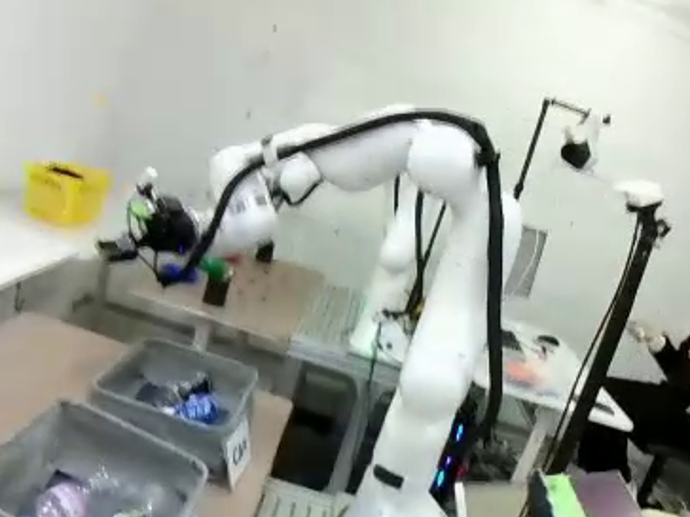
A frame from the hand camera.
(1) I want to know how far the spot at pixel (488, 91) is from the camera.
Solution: It's roughly 325.8 centimetres from the lens.
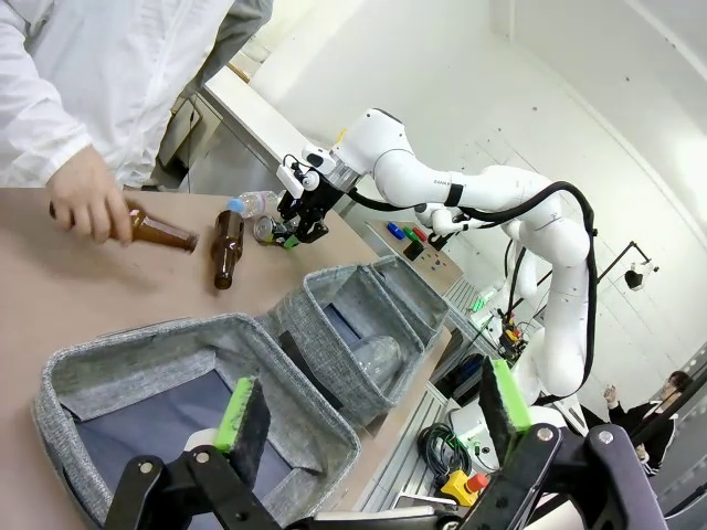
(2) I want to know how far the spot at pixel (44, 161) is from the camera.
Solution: It's roughly 33.6 centimetres from the lens.
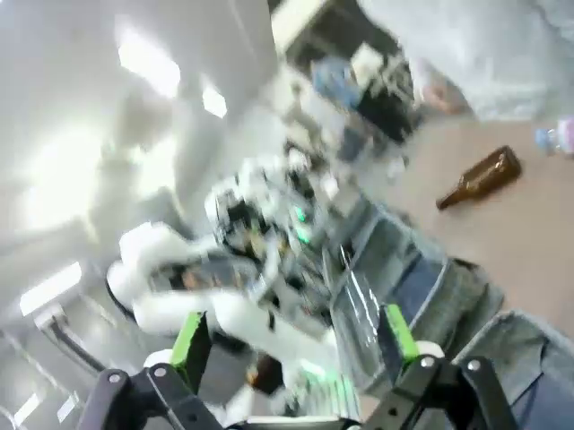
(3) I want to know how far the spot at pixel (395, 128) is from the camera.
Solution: It's roughly 455.7 centimetres from the lens.
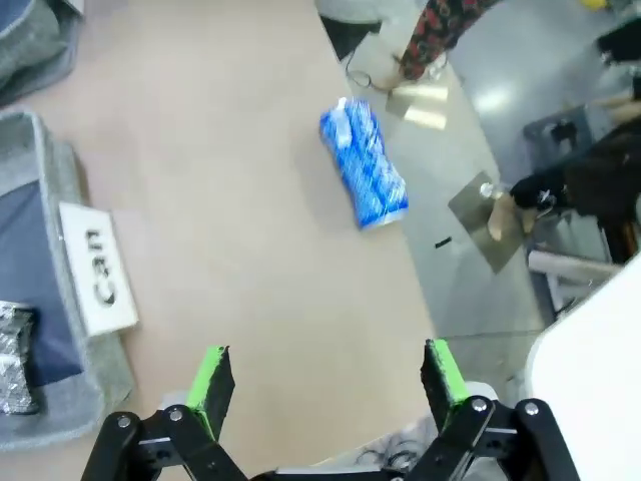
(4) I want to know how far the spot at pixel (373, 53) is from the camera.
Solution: It's roughly 141.3 centimetres from the lens.
